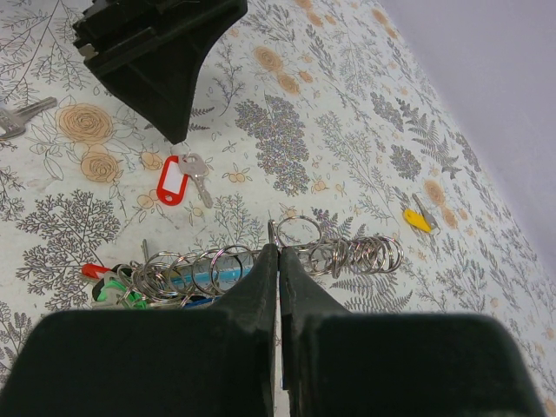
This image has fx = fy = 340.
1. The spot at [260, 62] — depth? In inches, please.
around 16.0 inches
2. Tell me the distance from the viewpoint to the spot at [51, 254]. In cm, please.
around 21.9 centimeters
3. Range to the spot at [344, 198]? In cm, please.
around 37.8 centimeters
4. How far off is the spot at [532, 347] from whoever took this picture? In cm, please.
around 43.0 centimeters
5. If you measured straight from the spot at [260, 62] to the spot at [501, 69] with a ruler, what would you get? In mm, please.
around 418 millimeters
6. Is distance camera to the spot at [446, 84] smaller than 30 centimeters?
no
